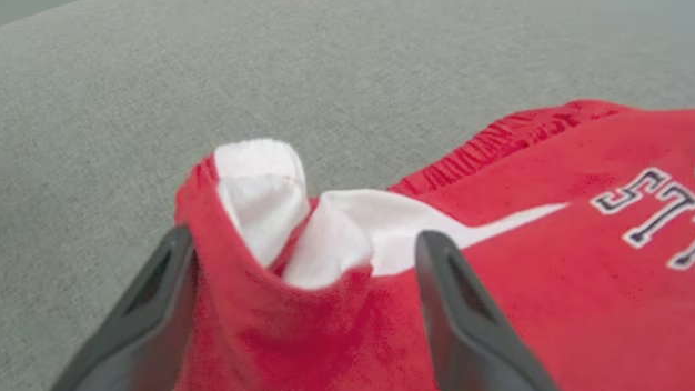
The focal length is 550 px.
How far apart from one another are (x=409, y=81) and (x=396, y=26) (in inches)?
3.00

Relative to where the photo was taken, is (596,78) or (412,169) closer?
(412,169)

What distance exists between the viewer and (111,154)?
254 millimetres

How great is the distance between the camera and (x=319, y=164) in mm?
242

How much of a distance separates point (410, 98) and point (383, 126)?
30mm

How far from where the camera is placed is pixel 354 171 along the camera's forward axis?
0.24 meters

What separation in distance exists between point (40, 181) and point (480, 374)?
0.769ft

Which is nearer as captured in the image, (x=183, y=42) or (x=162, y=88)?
(x=162, y=88)

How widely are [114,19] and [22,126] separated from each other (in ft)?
0.42

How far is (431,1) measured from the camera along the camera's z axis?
39.7cm

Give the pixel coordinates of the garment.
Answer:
[661, 263]

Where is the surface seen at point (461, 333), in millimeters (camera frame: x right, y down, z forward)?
(17, 21, 82)

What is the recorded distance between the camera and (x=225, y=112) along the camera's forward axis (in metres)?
0.28

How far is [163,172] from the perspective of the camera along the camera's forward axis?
0.24 metres

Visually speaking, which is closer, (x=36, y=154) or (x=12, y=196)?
(x=12, y=196)

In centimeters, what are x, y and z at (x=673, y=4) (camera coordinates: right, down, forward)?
(36.1, -21.2, 61.9)

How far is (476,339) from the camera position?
0.08 metres

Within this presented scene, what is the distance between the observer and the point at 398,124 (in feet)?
0.87
